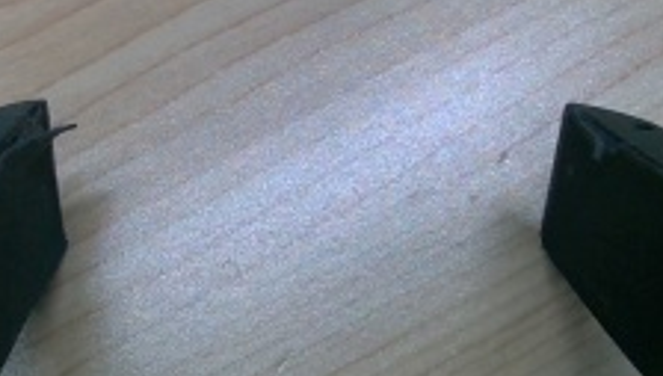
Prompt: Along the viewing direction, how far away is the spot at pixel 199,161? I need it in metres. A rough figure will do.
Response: 0.11 metres

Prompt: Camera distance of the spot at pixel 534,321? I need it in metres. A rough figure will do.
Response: 0.11 metres

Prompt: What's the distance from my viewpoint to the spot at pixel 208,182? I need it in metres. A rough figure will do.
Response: 0.11 metres

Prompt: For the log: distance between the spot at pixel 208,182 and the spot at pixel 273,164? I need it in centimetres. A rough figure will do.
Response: 1 centimetre

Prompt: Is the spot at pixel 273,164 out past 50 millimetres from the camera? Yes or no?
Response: yes

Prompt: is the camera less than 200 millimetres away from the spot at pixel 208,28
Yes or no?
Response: yes

